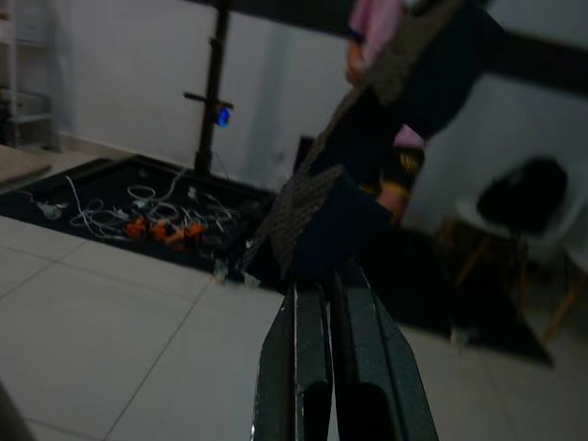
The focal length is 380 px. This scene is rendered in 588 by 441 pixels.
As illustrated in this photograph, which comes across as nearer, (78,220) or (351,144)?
(351,144)

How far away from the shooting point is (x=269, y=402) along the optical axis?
6.7cm

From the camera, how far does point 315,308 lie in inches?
3.27

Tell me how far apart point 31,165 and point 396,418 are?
1.830 feet

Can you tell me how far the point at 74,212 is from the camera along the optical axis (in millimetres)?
1567

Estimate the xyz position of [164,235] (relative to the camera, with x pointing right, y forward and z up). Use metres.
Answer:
(-0.530, 1.567, -0.060)

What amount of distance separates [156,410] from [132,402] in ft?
0.20

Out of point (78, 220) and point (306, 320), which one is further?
point (78, 220)

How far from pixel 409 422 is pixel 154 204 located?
1.86m

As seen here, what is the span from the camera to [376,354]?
71mm

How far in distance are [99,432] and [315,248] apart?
998 millimetres

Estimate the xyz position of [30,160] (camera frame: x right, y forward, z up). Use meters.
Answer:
(-0.342, 0.494, 0.077)

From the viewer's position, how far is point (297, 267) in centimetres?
8.4

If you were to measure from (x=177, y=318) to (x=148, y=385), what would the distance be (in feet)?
0.83

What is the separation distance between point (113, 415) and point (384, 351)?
102.0 cm

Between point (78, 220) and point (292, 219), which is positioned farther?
point (78, 220)

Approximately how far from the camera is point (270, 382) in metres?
0.07

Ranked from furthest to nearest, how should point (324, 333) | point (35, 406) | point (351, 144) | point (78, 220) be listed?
point (78, 220) → point (35, 406) → point (351, 144) → point (324, 333)

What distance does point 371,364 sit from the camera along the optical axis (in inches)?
2.72

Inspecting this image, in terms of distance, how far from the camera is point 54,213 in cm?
150.2

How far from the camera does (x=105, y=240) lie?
1.46m

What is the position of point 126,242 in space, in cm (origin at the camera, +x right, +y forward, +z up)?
(-65.3, 148.5, -8.6)

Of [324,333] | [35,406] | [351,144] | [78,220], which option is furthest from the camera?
[78,220]
